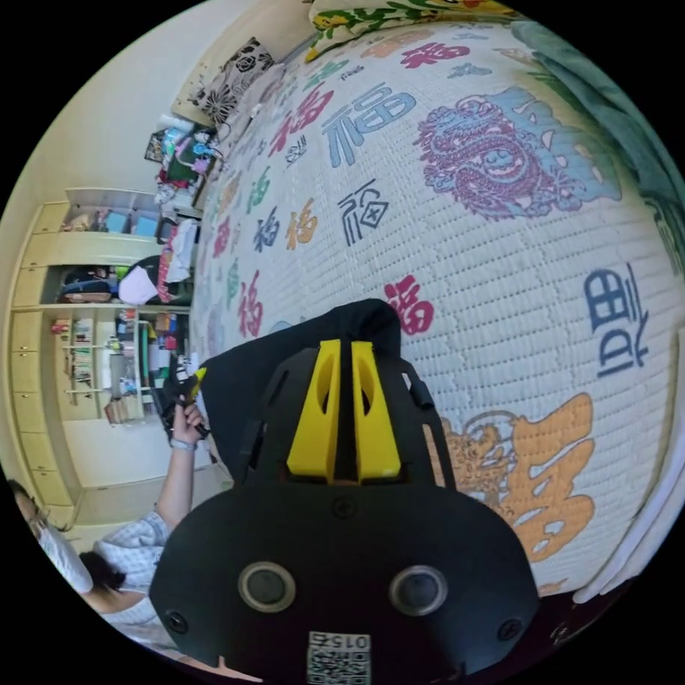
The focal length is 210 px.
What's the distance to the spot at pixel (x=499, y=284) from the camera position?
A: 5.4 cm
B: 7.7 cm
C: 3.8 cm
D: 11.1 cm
D
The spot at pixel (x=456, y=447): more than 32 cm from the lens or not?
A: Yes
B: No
B
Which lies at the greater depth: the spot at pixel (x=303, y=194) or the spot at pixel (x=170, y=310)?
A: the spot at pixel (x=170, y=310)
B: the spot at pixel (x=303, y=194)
A
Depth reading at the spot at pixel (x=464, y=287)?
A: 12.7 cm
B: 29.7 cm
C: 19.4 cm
A
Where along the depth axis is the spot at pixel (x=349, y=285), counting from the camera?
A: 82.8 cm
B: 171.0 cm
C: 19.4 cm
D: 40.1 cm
C
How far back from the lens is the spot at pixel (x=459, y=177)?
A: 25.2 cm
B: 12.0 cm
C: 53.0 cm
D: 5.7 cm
B
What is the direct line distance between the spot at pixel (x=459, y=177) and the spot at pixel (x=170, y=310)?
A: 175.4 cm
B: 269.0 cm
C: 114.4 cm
B
